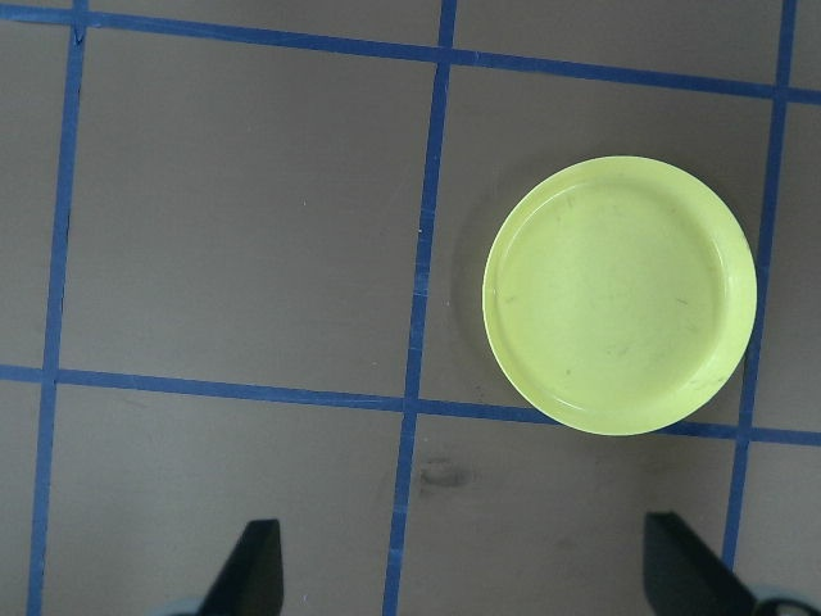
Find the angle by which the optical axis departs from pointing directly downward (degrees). About 4 deg
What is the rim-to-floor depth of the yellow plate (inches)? About 0.5 in
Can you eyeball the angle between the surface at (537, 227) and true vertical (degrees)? About 84 deg
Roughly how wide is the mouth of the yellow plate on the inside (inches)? About 6.8 in
